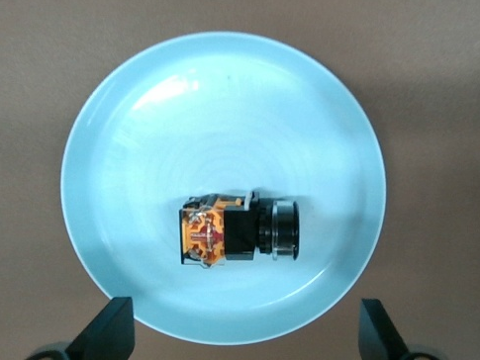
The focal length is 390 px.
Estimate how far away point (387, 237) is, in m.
0.248
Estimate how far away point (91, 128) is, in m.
0.215
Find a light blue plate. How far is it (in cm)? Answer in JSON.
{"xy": [209, 113], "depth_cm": 22.5}
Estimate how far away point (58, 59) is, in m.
0.222
